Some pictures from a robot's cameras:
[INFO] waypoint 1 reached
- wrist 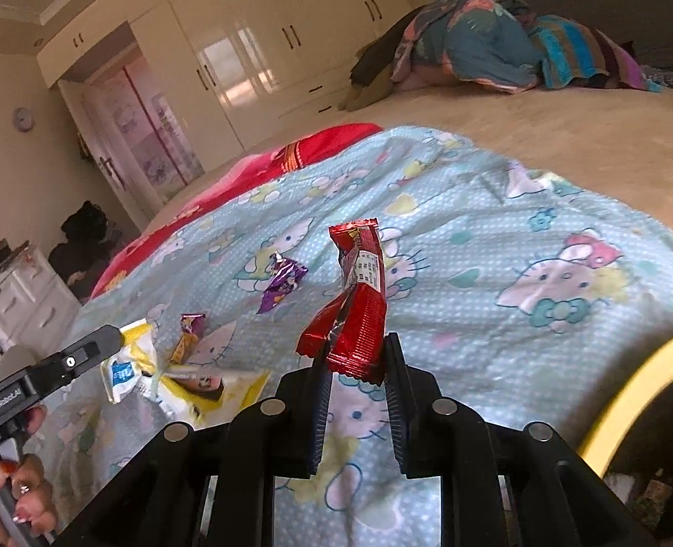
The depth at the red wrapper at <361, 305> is 11 cm.
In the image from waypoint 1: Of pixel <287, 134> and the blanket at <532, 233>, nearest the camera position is the blanket at <532, 233>.
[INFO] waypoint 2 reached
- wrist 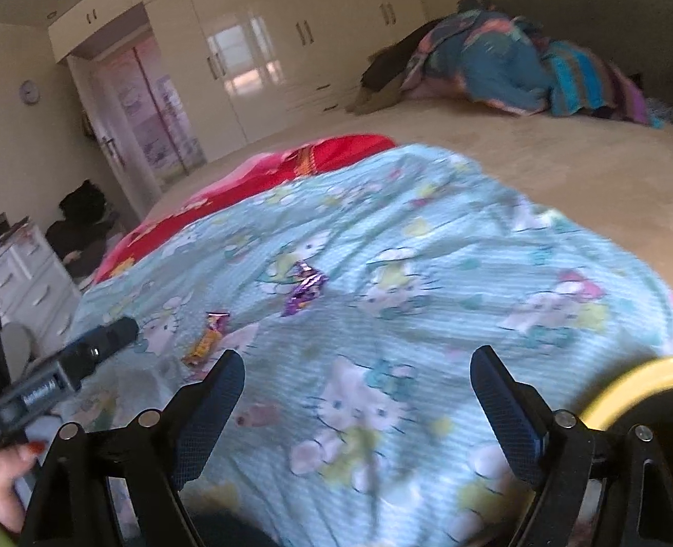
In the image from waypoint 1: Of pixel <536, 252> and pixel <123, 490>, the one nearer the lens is pixel <123, 490>.
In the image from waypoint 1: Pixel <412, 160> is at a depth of 45 cm.
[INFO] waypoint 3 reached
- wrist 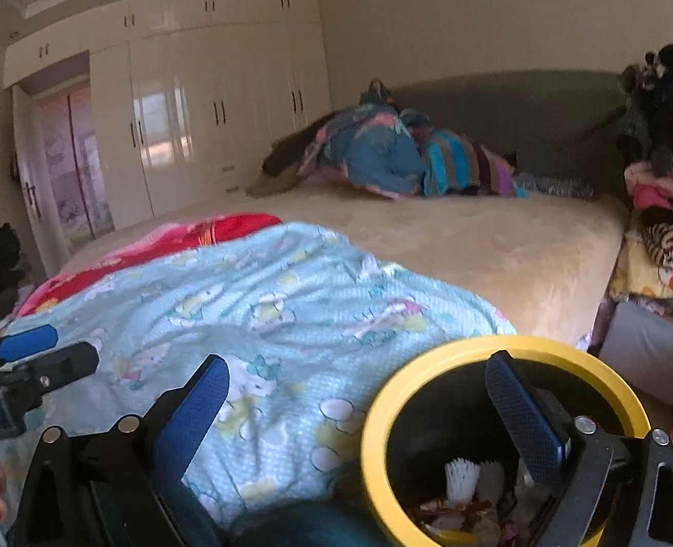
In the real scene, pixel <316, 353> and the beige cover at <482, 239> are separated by 50 cm, point to point.
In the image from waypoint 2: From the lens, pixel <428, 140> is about 80 cm away.
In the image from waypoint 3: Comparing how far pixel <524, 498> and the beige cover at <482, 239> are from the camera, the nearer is pixel <524, 498>.
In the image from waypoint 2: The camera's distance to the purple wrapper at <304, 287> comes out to 38 cm.
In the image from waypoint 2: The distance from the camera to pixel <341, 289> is 38 cm.
